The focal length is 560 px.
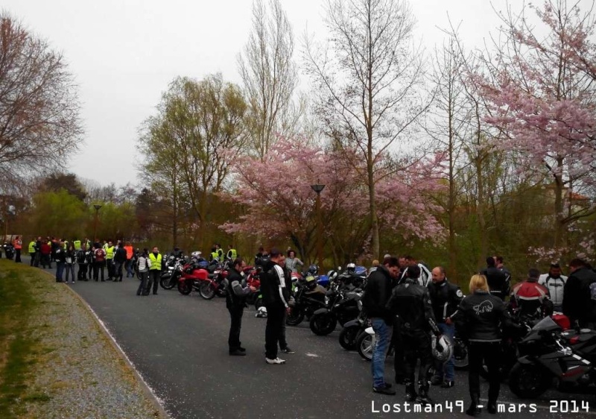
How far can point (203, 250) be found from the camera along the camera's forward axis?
39.5 meters

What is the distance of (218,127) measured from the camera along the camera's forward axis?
1622 inches

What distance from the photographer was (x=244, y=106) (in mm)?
40969

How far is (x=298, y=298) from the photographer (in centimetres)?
1388

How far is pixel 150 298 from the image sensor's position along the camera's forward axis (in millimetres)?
18359

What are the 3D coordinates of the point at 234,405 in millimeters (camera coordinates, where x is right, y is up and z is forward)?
(-768, -2357, 6711)

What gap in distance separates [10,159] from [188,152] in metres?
18.5

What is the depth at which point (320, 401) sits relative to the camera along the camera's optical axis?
696 cm

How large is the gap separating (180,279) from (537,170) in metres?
12.6

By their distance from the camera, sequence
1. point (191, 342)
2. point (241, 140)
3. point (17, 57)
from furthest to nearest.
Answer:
point (241, 140), point (17, 57), point (191, 342)

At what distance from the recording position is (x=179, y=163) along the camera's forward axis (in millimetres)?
41531

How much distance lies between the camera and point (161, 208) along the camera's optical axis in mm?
44375

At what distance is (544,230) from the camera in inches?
943

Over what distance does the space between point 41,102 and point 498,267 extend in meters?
19.2

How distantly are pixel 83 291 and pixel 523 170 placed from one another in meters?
15.5

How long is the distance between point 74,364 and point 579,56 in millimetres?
10494

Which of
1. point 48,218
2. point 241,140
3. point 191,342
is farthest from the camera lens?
point 48,218

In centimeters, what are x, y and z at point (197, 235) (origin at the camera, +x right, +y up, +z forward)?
(-750, -197, 4138)

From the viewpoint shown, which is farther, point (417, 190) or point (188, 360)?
point (417, 190)

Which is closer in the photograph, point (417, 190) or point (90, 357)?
point (90, 357)

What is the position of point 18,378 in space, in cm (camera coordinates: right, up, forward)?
(-381, -231, 761)

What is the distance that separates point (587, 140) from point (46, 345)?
10.5 meters

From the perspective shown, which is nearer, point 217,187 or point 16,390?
point 16,390
